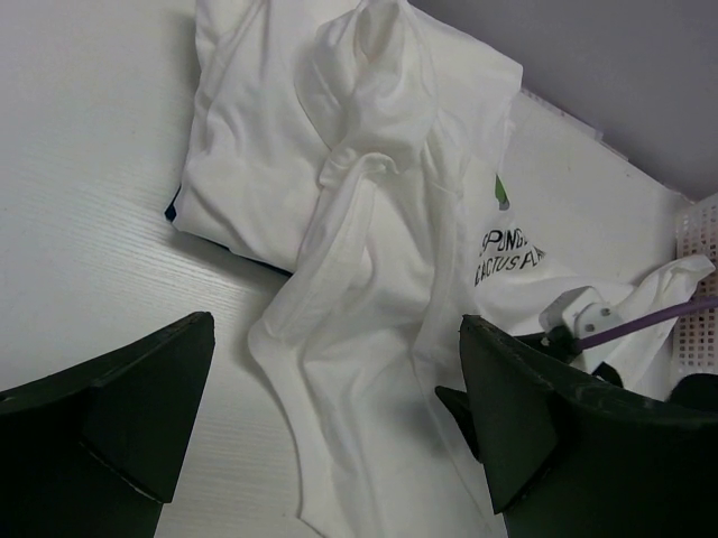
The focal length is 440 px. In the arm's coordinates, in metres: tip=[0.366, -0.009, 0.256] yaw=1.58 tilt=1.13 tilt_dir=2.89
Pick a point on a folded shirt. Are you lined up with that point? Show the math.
Folded shirt: pixel (241, 135)
Where the gripper would land if lowered straight down: (205, 338)
Error right in the picture: about 0.001 m
Error up in the picture: about 0.140 m
Picture right, in the arm's axes = (cos(yaw), sin(yaw)) = (cos(1.58), sin(1.58)) = (-0.009, 1.000)
Picture up, in the arm's axes = (-sin(yaw), cos(yaw)) = (-1.000, -0.009)
Move = error right * picture right + error up * picture up = 0.001 * (-0.009, 1.000) + 0.140 * (-1.000, -0.009) = (-0.140, 0.000) m
Goal = tip + move = (0.366, -0.009) + (-0.140, 0.000) = (0.226, -0.009) m
Length of the move = sqrt((-0.140)^2 + 0.000^2) = 0.140 m
Lined up (within 0.02 m)? 0.140 >= 0.02, so no
